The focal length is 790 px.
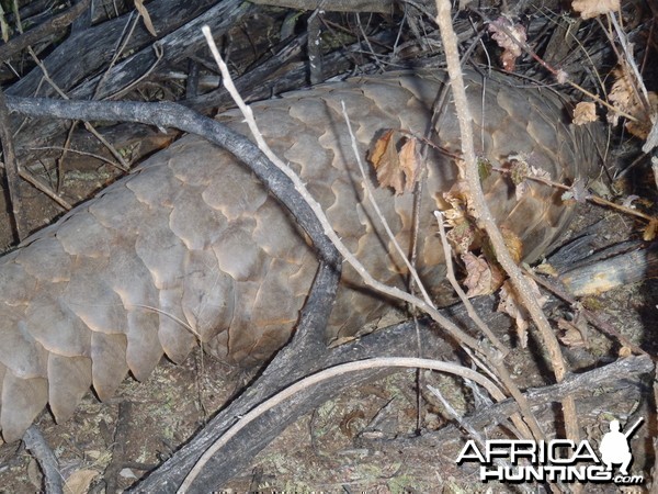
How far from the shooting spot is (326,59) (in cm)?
302

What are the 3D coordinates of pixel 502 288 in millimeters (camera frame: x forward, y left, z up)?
(2039, -446, -106)

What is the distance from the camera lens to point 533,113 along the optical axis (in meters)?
2.49

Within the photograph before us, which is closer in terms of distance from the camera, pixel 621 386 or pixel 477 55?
pixel 621 386

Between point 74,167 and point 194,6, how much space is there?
77 cm

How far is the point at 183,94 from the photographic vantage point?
3275 mm

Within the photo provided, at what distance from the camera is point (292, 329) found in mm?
2137

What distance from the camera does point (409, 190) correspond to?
218cm

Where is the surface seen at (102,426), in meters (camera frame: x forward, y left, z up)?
(2.16, 0.62, -0.49)

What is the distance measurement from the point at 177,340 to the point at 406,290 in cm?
70

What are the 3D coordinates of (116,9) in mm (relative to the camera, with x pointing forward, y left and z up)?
(3168, 846, 947)

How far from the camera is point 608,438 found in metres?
1.79

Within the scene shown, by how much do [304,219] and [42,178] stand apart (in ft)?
4.96

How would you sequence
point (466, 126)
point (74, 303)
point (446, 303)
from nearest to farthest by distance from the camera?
point (466, 126) < point (74, 303) < point (446, 303)

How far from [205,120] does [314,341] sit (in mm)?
661

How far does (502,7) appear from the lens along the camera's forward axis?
2.58 meters

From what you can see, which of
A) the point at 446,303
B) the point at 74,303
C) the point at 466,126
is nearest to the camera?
the point at 466,126

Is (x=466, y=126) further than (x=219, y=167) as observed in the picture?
No

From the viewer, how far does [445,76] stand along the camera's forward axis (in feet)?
8.39

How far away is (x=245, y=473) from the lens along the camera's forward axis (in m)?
1.98

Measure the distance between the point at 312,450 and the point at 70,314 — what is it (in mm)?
694

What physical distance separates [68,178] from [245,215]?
127 cm
